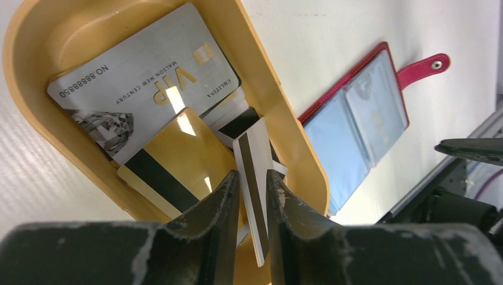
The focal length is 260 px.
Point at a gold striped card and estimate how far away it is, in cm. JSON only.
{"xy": [172, 160], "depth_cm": 14.9}
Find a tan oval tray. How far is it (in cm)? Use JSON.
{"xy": [279, 101], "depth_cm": 14.9}
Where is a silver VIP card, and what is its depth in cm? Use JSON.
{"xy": [142, 77], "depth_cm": 13.5}
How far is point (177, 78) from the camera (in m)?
0.14
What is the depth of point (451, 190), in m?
0.37
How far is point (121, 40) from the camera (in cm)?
13.0
